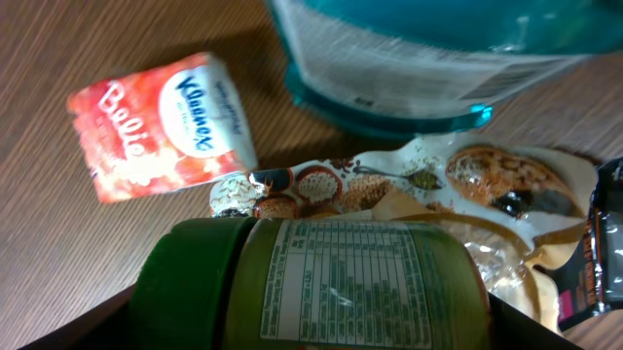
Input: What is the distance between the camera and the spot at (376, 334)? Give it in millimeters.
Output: 62 mm or so.
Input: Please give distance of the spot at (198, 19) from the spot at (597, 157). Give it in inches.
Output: Roughly 7.7 in in a straight line.
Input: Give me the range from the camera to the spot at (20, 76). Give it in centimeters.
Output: It's about 16.9 cm away.
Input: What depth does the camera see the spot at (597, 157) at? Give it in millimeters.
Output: I'd say 139 mm.
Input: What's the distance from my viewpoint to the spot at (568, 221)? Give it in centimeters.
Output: Roughly 13.5 cm from the viewpoint.
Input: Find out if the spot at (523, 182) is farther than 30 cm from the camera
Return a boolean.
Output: False
